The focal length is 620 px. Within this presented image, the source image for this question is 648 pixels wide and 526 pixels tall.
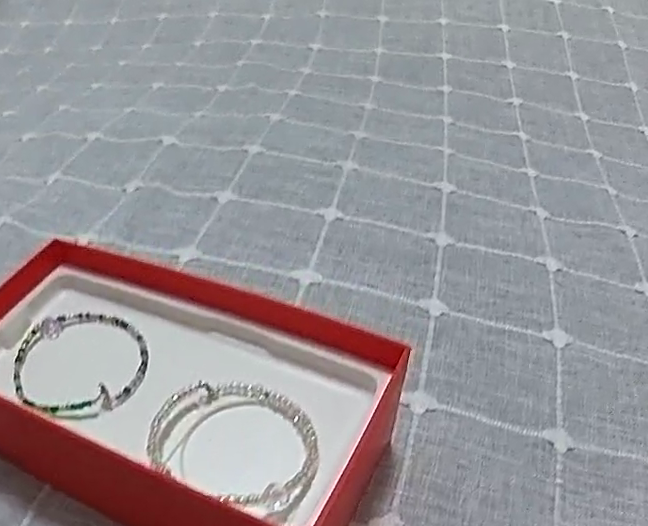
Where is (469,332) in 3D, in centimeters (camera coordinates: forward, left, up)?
(32.2, -7.8, -3.4)

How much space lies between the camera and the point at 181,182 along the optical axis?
43.3cm

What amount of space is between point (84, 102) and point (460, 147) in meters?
0.363

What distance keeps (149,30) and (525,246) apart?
58.8cm

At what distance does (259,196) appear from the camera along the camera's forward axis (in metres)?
0.420

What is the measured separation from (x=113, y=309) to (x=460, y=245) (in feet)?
0.727

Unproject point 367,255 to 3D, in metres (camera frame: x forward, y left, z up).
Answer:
(0.370, -0.026, 0.005)

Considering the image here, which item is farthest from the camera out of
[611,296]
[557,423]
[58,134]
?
[58,134]

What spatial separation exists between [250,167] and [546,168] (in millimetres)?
246

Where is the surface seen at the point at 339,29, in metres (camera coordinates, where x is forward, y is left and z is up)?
(0.709, -0.032, 0.283)

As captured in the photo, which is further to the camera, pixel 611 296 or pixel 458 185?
pixel 458 185

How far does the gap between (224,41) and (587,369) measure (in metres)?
0.574

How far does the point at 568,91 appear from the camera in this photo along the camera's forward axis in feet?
1.987

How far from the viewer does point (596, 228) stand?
0.421 metres

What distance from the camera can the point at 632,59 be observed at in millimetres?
620

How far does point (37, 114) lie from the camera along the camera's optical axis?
1.854 ft

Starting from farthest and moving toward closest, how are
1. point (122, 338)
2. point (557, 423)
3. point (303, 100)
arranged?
point (303, 100) → point (557, 423) → point (122, 338)

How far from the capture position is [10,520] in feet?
0.702

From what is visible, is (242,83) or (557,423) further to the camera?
(242,83)

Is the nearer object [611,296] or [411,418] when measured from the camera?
[411,418]

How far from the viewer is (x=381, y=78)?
24.74 inches

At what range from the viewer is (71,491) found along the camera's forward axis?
0.723 feet
